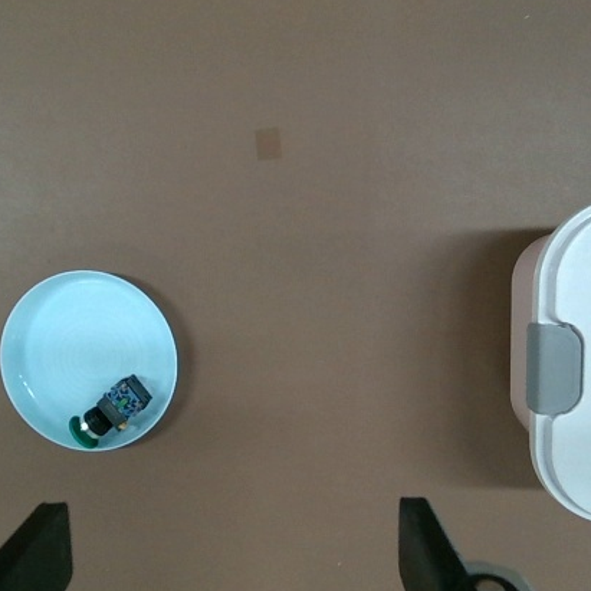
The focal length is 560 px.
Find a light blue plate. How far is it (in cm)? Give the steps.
Position in the image: (85, 331)
Edges: (0, 360), (177, 360)
Apparent size = 177 - 0 = 177 px
Actual size ≈ 18.3 cm
Distance from the camera = focal length · actual size / apparent size = 560 · 18.3 / 177 = 57.9 cm
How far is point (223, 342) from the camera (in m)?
0.563
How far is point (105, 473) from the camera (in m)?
0.587
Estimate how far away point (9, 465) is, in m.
0.595
